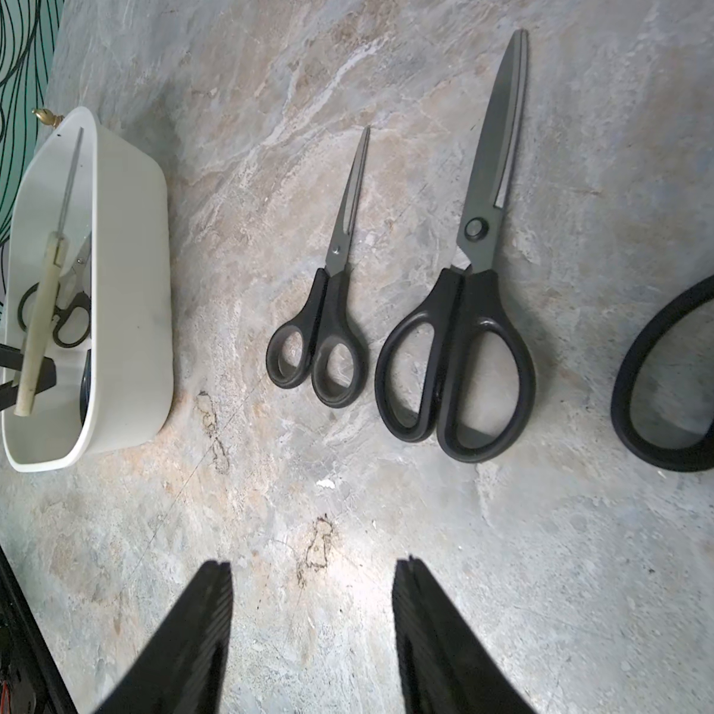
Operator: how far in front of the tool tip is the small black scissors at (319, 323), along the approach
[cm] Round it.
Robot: 14 cm.
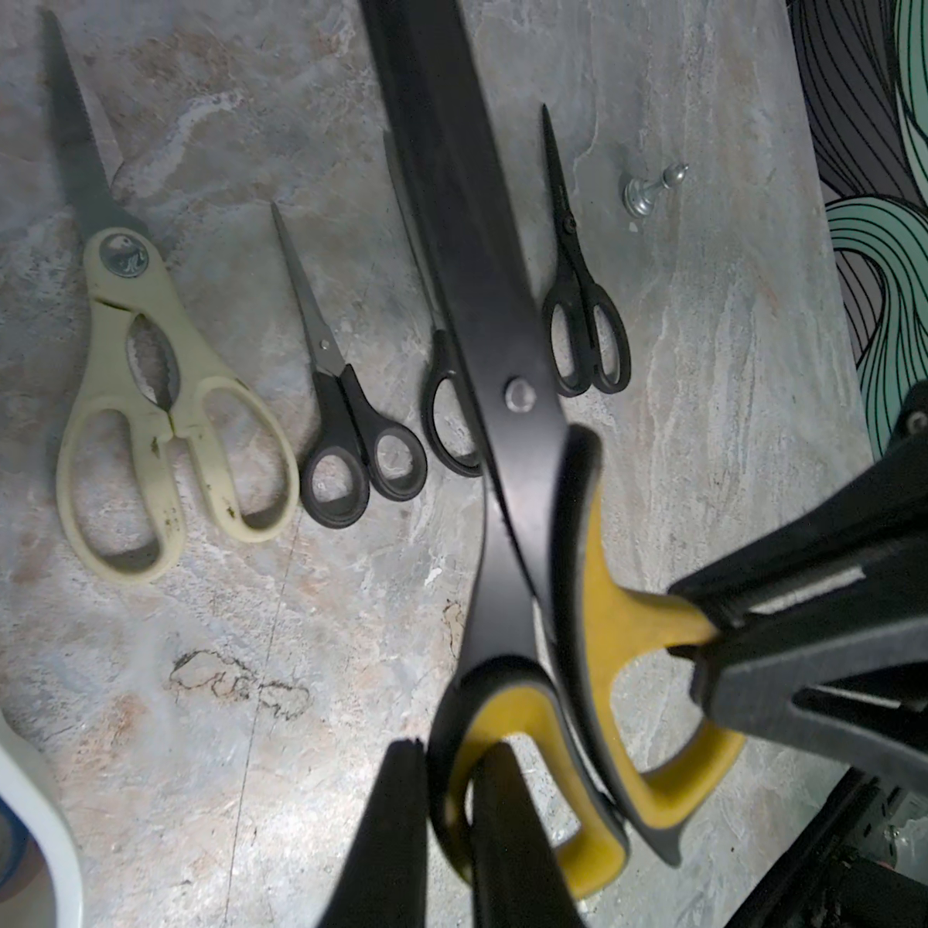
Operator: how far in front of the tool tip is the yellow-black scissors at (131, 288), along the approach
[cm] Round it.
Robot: 14 cm.
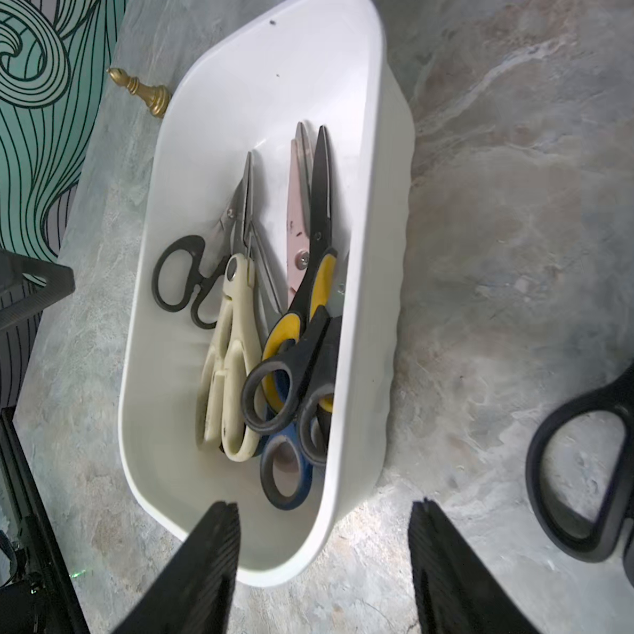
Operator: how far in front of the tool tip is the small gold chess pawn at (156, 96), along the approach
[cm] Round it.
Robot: 34 cm.
